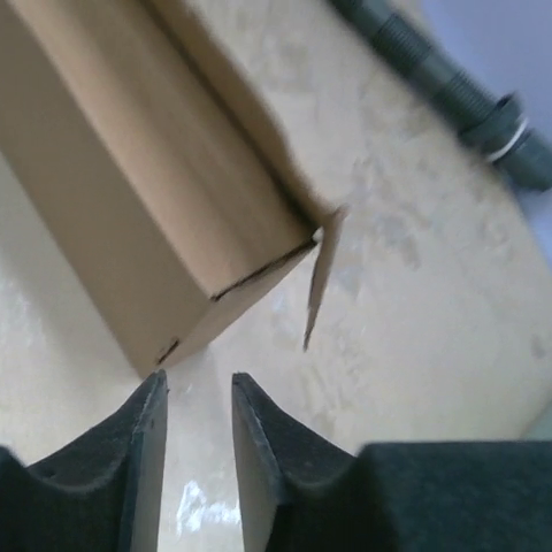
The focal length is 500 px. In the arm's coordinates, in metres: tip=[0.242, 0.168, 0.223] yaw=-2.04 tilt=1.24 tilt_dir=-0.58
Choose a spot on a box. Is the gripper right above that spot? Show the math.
Box: at (138, 138)
Spot straight below the gripper: (104, 440)
Gap right in the picture ~ -0.018 m, after correcting for the viewing angle (in raw pixels, the point is right of the landing spot)
Gap up in the picture ~ 0.107 m
Picture right, in the arm's axes = (cos(yaw), sin(yaw)) = (cos(-2.04), sin(-2.04)) = (-0.452, -0.892)
Picture up, in the arm's axes = (-sin(yaw), cos(yaw)) = (0.892, -0.452)
Move = gap right * picture right + gap up * picture up = -0.018 * (-0.452, -0.892) + 0.107 * (0.892, -0.452) = (0.104, -0.032) m
Goal = tip + move = (0.242, 0.168) + (0.104, -0.032) = (0.346, 0.136) m
Length of the move = sqrt(0.104**2 + (-0.032)**2) = 0.109 m
Lined up (within 0.02 m)? 0.109 >= 0.02, so no
